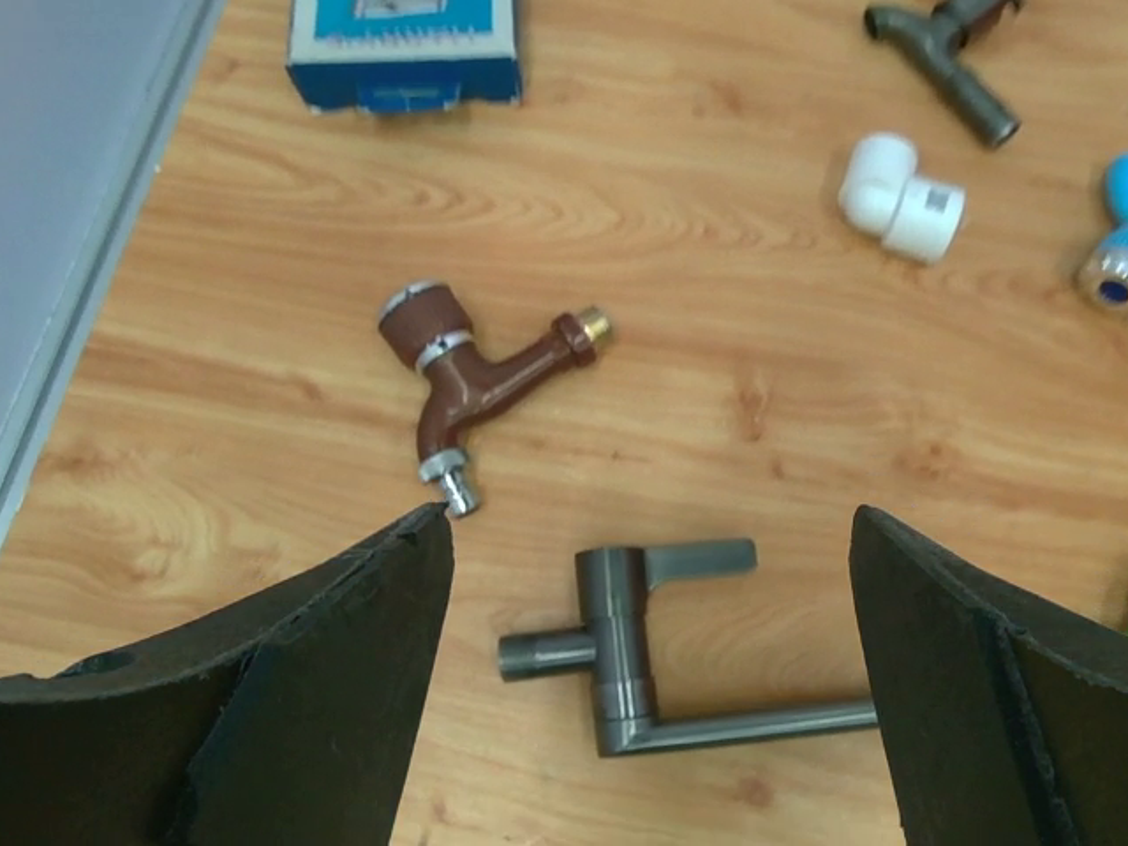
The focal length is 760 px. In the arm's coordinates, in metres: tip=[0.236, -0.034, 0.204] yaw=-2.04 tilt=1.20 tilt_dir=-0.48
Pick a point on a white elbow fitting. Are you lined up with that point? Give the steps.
White elbow fitting: pixel (899, 207)
Spot straight below the gripper: (638, 602)
Error right in the image: about 0.122 m
Error up in the image: about 0.188 m
Image right, in the arm's axes = (cos(yaw), sin(yaw)) = (cos(-2.04), sin(-2.04)) = (-0.452, -0.892)
Image up, in the arm's axes = (-sin(yaw), cos(yaw)) = (0.892, -0.452)
Move = error right * image right + error up * image up = 0.122 * (-0.452, -0.892) + 0.188 * (0.892, -0.452) = (0.113, -0.194) m
Goal = tip + move = (0.236, -0.034) + (0.113, -0.194) = (0.349, -0.228) m
Distance to move = sqrt(0.113^2 + (-0.194)^2) = 0.225 m
Lined up (within 0.02 m)? 0.225 >= 0.02, so no
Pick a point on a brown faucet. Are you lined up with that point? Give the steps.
Brown faucet: pixel (480, 386)
Spot straight below the gripper: (638, 602)
Error right in the image: about -0.073 m
Error up in the image: about 0.093 m
Image right, in the arm's axes = (cos(yaw), sin(yaw)) = (cos(-2.04), sin(-2.04)) = (-0.452, -0.892)
Image up, in the arm's axes = (-sin(yaw), cos(yaw)) = (0.892, -0.452)
Move = error right * image right + error up * image up = -0.073 * (-0.452, -0.892) + 0.093 * (0.892, -0.452) = (0.116, 0.023) m
Goal = tip + move = (0.236, -0.034) + (0.116, 0.023) = (0.352, -0.011) m
Distance to move = sqrt(0.116^2 + 0.023^2) = 0.118 m
Lined up (within 0.02 m)? 0.118 >= 0.02, so no
